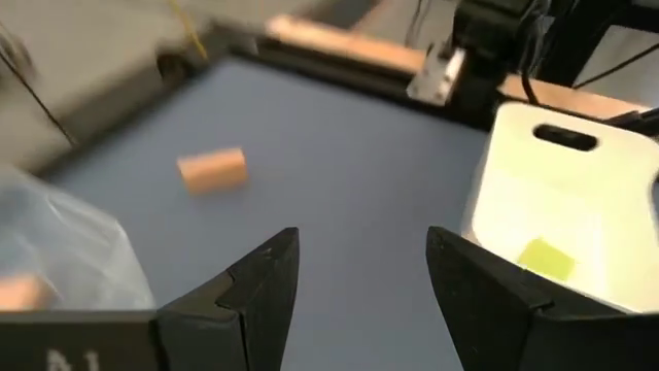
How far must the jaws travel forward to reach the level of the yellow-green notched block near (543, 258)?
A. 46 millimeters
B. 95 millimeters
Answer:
B
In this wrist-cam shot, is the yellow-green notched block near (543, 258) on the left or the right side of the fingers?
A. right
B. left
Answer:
A
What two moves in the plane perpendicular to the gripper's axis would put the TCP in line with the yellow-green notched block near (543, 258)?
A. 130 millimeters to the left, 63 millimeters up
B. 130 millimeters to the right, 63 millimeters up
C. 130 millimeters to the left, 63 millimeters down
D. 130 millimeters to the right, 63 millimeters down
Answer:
D
